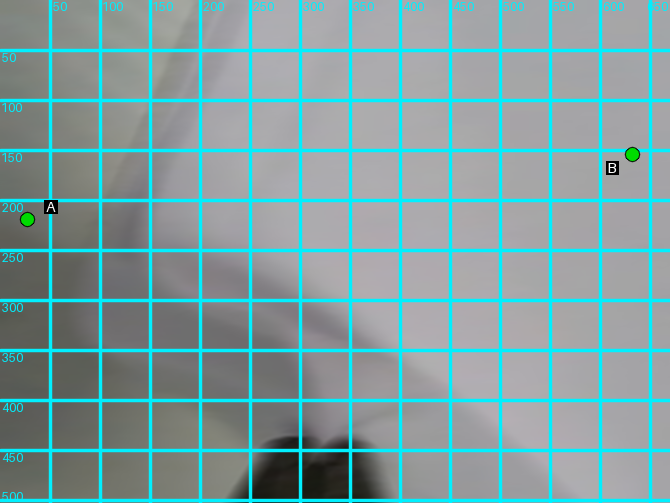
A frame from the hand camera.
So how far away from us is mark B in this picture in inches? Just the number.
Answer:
8.0
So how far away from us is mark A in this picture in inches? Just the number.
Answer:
7.0
